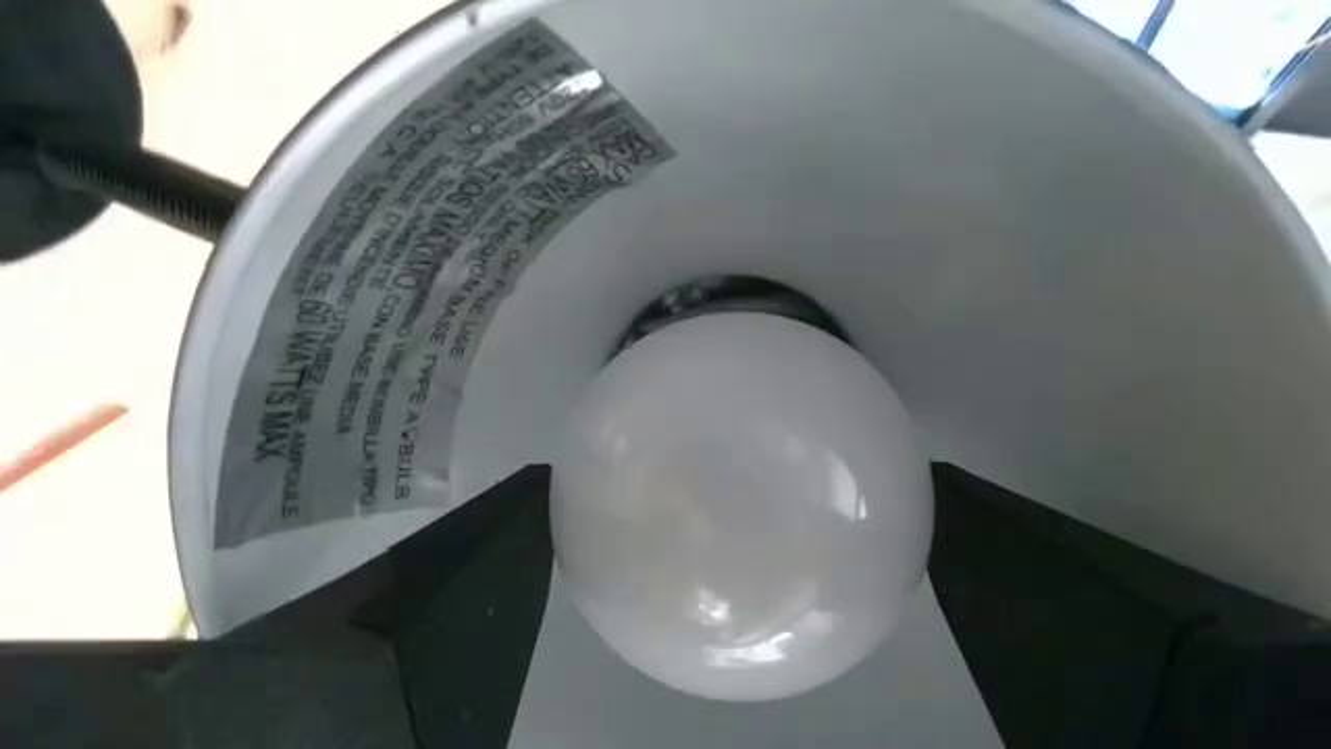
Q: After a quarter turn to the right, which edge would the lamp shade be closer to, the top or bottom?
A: Top.
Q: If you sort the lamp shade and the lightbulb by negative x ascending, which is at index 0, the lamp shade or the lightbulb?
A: The lightbulb.
